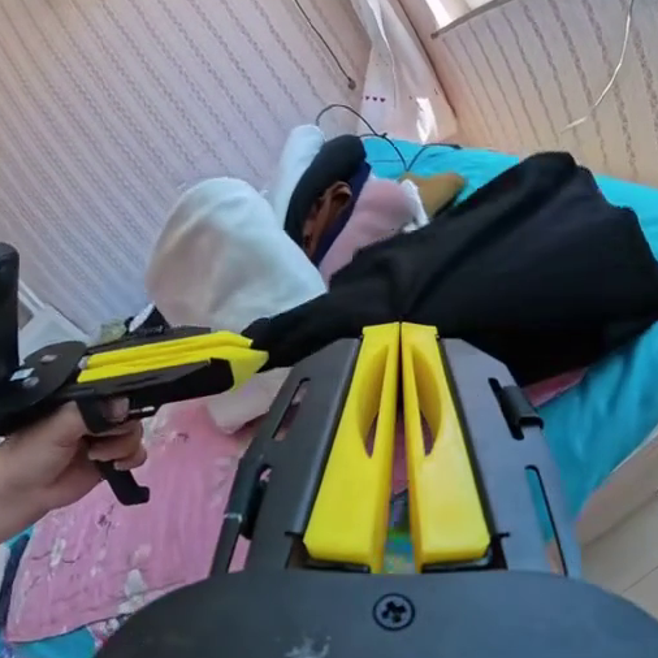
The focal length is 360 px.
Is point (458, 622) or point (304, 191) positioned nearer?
point (458, 622)

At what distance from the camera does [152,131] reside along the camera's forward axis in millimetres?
2022

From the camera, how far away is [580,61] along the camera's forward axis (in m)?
0.745

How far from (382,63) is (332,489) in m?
2.271

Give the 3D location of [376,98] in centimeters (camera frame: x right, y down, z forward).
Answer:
(22.8, -132.9, 185.2)

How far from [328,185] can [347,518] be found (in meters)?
0.649

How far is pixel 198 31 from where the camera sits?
5.768ft

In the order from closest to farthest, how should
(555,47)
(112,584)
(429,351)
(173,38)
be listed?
1. (429,351)
2. (112,584)
3. (555,47)
4. (173,38)

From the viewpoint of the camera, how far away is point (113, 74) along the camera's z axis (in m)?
1.775

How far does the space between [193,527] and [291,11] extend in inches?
101.93

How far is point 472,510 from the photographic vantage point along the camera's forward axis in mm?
61

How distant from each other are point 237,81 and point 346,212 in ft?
6.454

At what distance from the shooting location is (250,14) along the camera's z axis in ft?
5.763

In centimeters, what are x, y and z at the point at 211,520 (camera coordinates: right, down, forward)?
(-18.6, 28.3, 49.8)

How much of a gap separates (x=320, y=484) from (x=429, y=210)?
0.701m

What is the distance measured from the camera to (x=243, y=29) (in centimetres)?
179.8

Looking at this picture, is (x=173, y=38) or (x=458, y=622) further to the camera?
(x=173, y=38)

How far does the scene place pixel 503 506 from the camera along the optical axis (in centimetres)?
5.9

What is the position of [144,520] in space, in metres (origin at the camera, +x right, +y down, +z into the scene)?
(-0.358, 0.351, 0.597)

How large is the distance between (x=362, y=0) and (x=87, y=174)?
77.51 inches

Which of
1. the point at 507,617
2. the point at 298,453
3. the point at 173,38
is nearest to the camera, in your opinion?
the point at 507,617

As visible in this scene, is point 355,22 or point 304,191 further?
point 355,22

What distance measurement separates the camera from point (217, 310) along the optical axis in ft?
1.646
